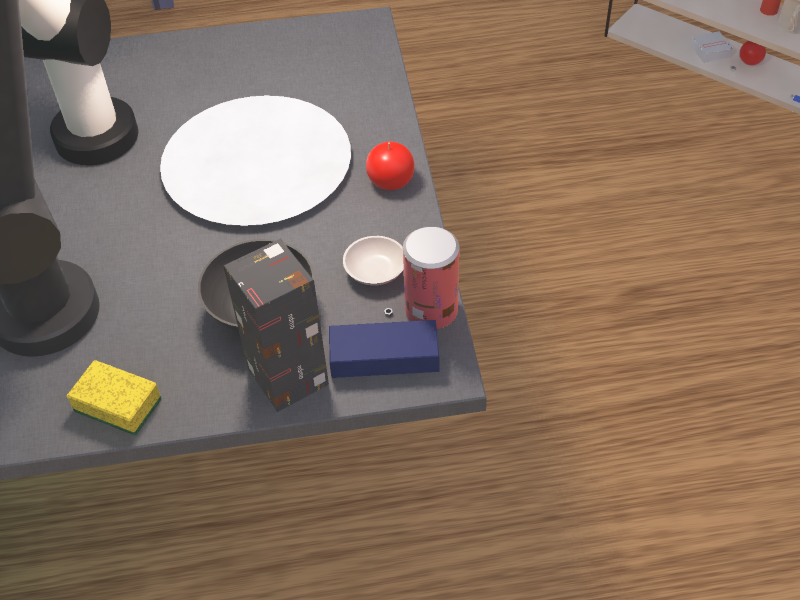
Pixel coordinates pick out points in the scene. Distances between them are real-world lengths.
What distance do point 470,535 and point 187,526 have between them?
1.645 ft

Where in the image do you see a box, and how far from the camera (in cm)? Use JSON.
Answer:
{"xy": [278, 323], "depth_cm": 109.9}

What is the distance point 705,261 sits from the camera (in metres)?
2.205

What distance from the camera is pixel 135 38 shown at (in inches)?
66.23

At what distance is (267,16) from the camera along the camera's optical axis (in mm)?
2819

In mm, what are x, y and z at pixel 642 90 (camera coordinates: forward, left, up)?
(2572, -601, 519)

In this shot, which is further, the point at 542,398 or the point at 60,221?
the point at 542,398

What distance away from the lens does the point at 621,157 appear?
2420mm

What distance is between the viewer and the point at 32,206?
1.137 m

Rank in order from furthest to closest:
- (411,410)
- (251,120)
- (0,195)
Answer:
(251,120) → (411,410) → (0,195)

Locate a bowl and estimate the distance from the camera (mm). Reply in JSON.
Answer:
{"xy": [374, 260], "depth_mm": 1351}

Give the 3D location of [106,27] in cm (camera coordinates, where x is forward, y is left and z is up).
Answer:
(139.6, 39.5, 36.7)

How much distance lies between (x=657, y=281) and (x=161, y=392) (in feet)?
4.133

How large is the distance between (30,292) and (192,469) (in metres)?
0.767

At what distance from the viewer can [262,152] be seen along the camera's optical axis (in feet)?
4.892

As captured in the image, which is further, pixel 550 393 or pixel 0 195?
pixel 550 393

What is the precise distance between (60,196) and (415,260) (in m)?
0.566

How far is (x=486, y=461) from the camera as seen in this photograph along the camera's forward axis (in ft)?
6.261

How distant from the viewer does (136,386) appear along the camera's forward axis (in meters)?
1.197
